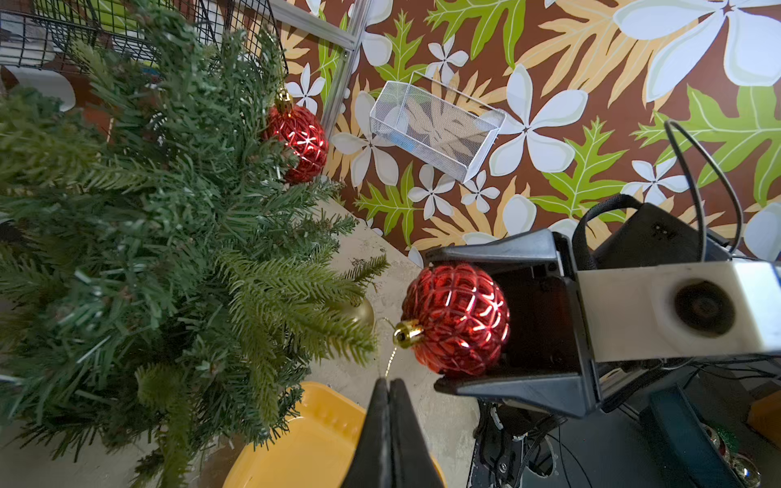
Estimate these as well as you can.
From which side should air be blown at the tree to move it away from the photo's middle, left or right?
right
If the tree shifted slightly right in the frame, would the horizontal distance between the tree and the red bauble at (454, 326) shrink?
yes
